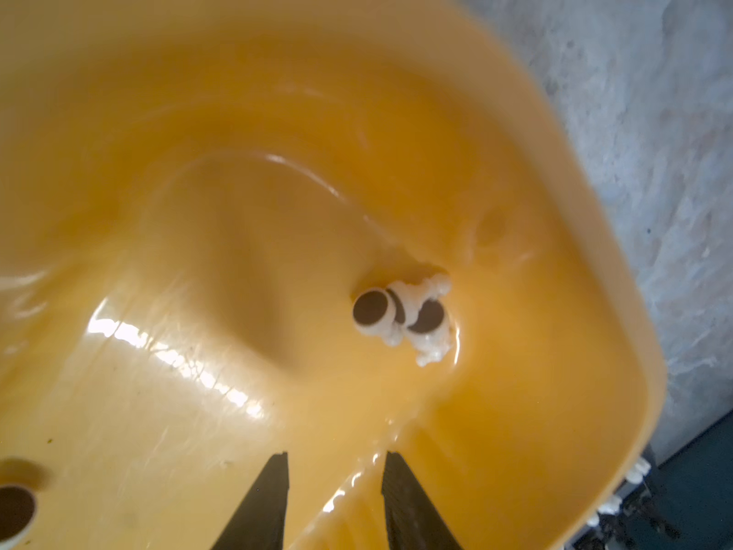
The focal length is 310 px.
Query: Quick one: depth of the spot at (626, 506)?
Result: 28.5 cm.
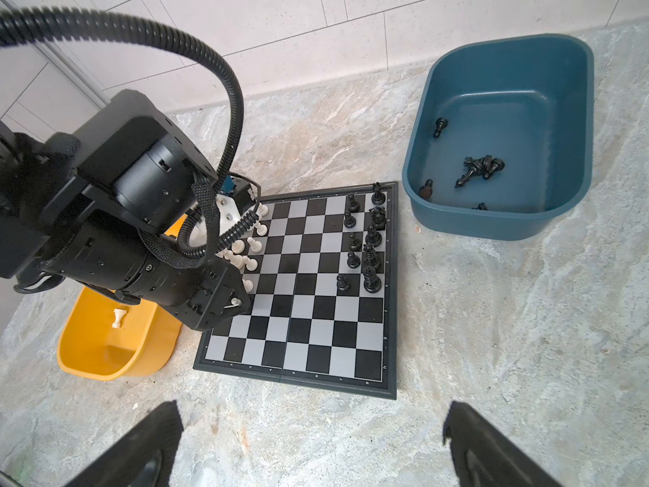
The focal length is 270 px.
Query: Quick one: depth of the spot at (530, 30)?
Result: 46.6 cm.
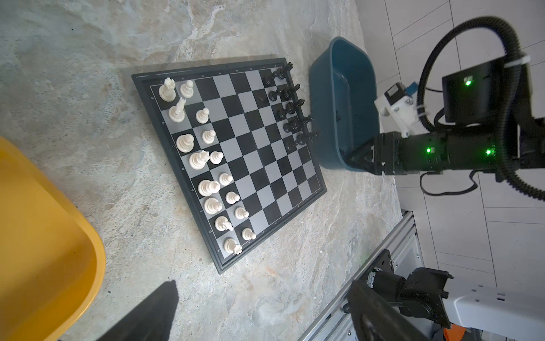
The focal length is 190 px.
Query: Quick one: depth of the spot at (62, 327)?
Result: 14.3 cm.
